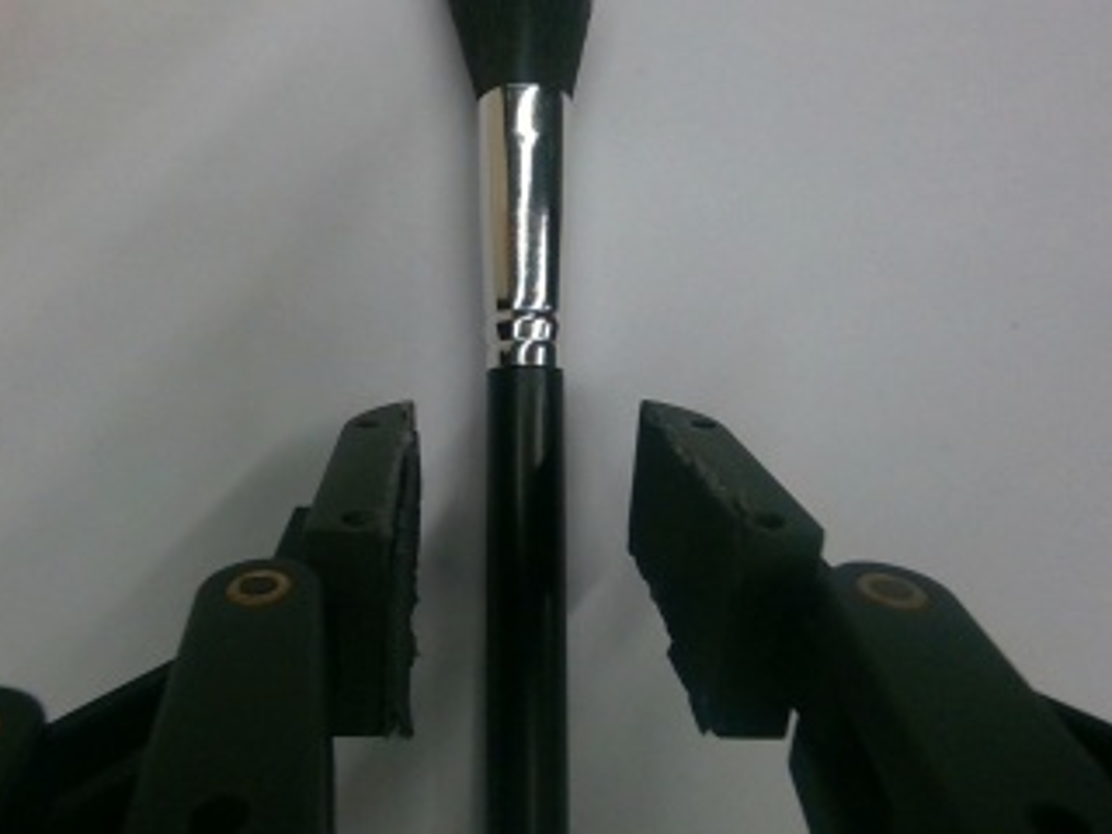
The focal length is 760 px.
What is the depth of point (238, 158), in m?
0.130
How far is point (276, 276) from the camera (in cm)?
12.7
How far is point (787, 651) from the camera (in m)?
0.073
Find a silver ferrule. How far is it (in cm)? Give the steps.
Pixel: (519, 109)
Edges: (522, 85), (522, 363)
Size in pixels = 363 - 85 = 278 px
Actual size: about 4.2 cm
Depth = focal length * actual size / size in pixels = 760 * 4.2 / 278 = 11.5 cm
